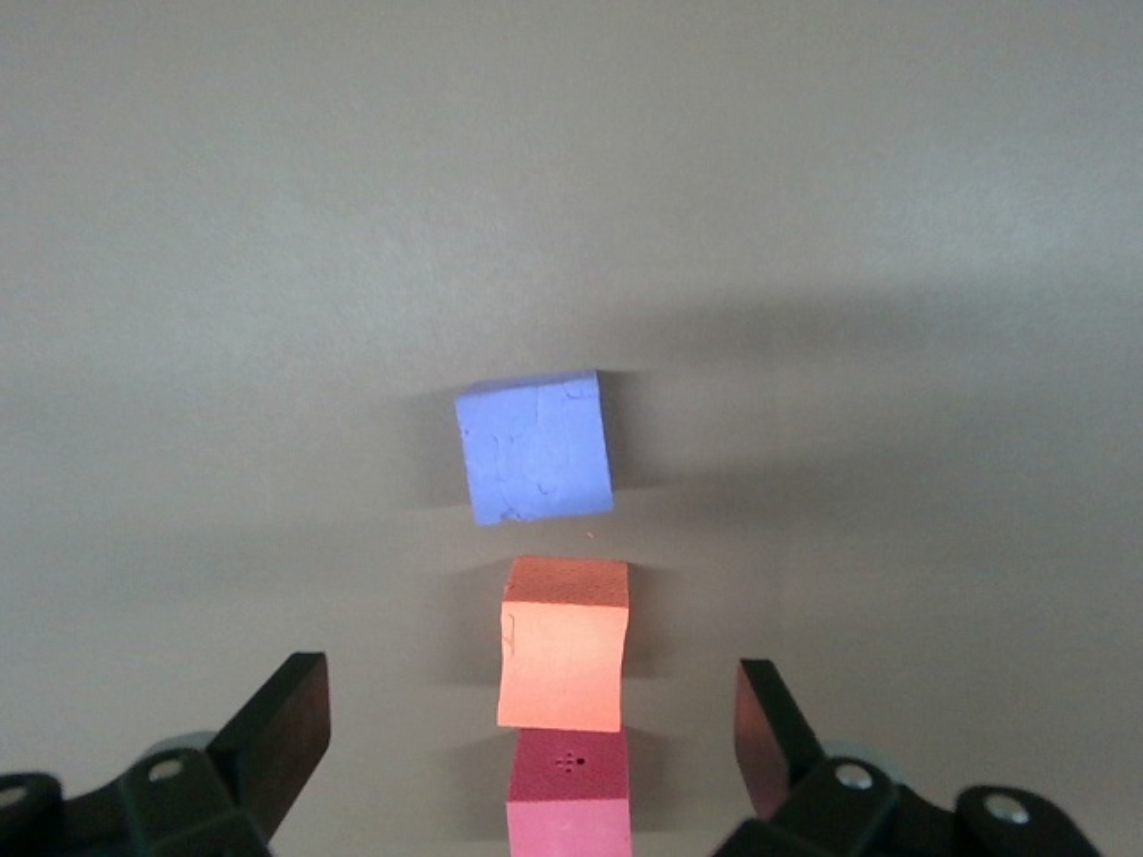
What would a ruler say the orange block @ x=563, y=643 is, lengthwise?
3.2 inches
What's the 3D distance the pinkish-red cube @ x=567, y=793 to the orange block @ x=563, y=643?
3.3 inches
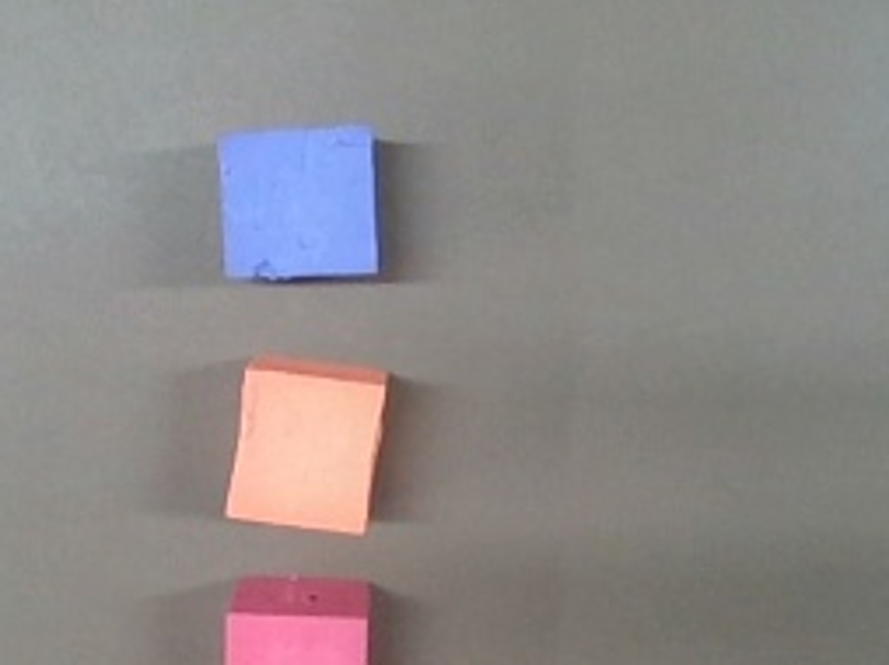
What's the 3D distance the orange block @ x=313, y=449 to the pinkish-red cube @ x=302, y=663?
3.6 inches
